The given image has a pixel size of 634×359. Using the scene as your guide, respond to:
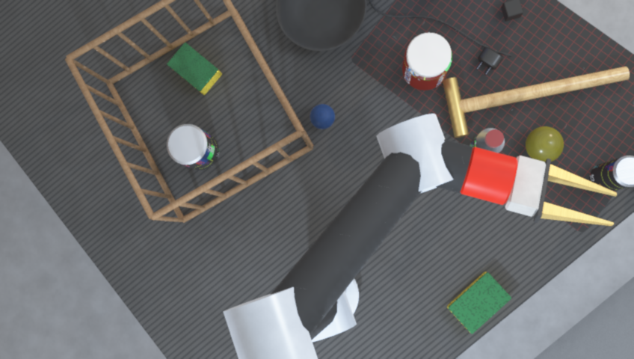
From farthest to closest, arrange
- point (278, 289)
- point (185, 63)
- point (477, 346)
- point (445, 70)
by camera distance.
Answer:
point (477, 346) > point (185, 63) > point (445, 70) > point (278, 289)

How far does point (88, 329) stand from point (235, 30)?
1.052 metres

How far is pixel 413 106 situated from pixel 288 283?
0.598m

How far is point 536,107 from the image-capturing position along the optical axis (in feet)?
4.293

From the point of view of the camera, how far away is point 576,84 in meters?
1.281

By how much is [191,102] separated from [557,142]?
0.693 m

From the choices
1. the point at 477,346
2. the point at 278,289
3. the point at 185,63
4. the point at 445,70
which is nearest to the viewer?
the point at 278,289

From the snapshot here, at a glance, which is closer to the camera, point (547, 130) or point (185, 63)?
point (547, 130)

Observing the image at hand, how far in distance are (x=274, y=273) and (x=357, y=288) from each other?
0.164 metres

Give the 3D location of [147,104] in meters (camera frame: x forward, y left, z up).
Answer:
(1.369, 0.335, 0.149)

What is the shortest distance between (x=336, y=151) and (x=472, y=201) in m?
0.274

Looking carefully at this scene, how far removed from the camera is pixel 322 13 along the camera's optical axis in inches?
53.24

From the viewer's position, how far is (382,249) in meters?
1.309

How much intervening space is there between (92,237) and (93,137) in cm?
19.8

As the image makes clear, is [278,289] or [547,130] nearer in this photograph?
[278,289]

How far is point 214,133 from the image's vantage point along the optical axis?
1353mm

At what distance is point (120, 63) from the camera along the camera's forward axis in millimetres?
1311

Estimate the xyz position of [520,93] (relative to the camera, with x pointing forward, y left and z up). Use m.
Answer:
(1.288, -0.379, 0.161)

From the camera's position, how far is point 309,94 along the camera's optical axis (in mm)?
1345

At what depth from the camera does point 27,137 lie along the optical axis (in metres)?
1.383

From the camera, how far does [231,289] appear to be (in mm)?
1325

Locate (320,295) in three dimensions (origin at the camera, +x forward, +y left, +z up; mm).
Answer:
(834, -4, -140)

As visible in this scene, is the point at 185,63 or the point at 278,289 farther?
the point at 185,63
